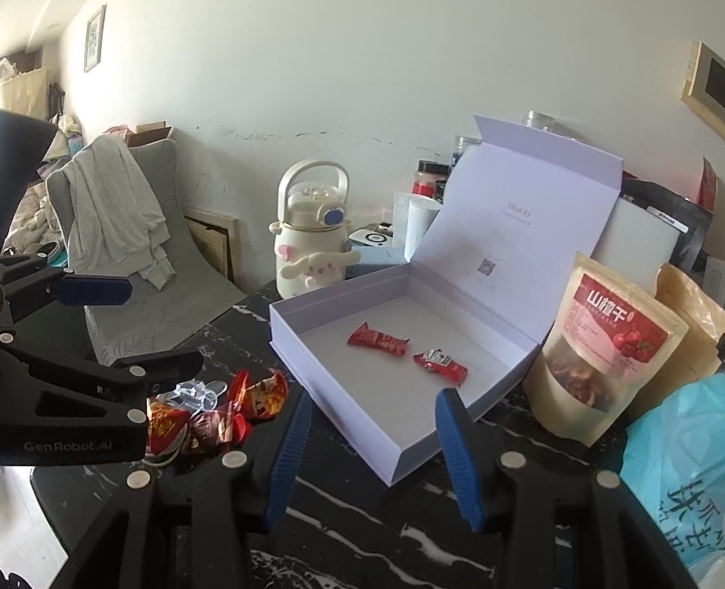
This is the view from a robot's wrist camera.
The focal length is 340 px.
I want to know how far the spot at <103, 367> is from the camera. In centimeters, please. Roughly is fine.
10
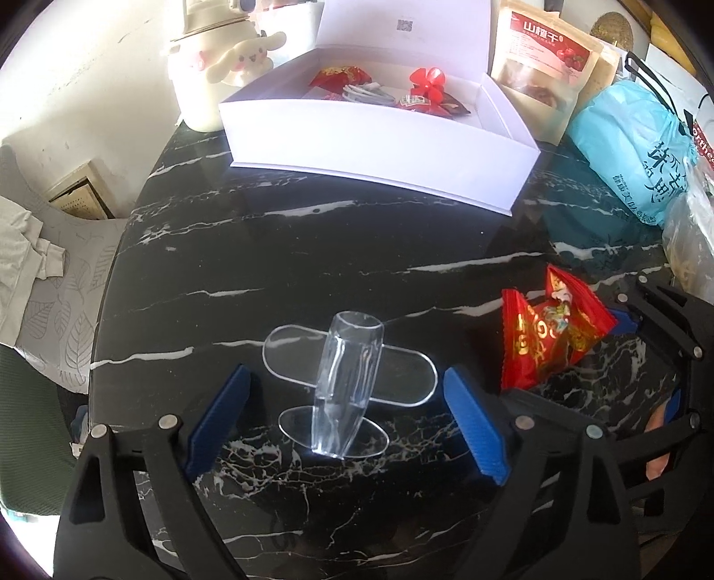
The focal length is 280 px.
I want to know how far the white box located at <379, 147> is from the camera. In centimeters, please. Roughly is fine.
16
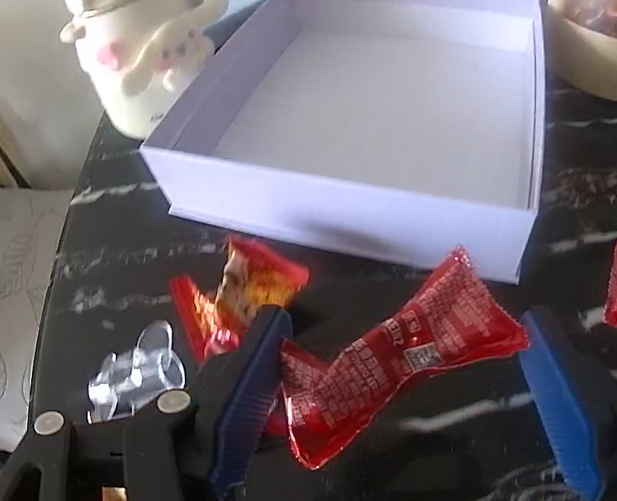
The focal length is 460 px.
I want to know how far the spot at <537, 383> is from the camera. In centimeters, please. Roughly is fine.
10
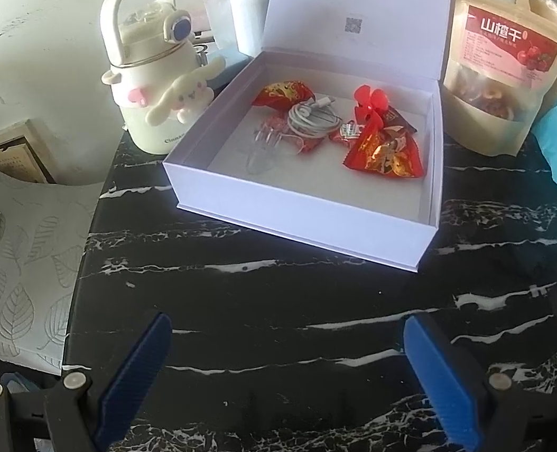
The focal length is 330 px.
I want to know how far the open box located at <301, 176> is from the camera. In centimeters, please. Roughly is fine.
31
